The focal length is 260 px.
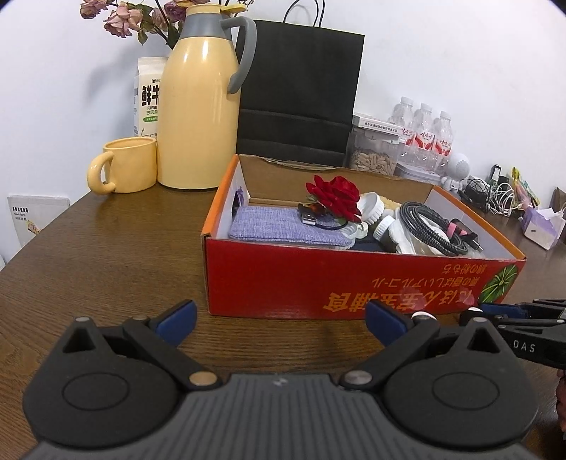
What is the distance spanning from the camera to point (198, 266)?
24.9 cm

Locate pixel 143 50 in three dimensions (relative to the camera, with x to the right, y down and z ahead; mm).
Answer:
(-356, -479, 483)

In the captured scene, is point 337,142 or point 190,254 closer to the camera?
point 190,254

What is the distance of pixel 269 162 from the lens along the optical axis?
0.36 meters

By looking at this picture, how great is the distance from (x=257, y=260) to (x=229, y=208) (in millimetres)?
90

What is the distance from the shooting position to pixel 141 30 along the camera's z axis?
32.9 cm

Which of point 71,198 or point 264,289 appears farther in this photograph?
point 71,198

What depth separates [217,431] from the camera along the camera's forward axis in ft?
0.14

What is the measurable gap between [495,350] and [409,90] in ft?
2.31

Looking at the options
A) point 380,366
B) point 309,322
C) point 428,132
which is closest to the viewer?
point 380,366

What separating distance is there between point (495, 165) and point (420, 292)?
0.79 meters

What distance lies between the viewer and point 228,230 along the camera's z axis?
0.22 metres

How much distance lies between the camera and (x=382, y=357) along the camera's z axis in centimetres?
6.8

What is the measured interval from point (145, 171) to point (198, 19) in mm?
267

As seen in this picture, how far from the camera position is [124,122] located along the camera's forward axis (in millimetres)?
577

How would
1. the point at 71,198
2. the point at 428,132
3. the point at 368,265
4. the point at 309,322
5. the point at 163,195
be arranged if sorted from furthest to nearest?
the point at 71,198, the point at 428,132, the point at 163,195, the point at 309,322, the point at 368,265

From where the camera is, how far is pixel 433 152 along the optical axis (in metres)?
0.59

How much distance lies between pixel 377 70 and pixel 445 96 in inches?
8.69

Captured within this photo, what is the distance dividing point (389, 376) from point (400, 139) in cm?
54.8

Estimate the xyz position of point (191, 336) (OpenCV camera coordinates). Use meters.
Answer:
(-0.066, 0.074, 0.177)

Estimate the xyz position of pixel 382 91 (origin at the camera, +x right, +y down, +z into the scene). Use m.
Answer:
(0.259, -0.370, 0.566)

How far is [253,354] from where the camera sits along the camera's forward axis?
0.17 metres
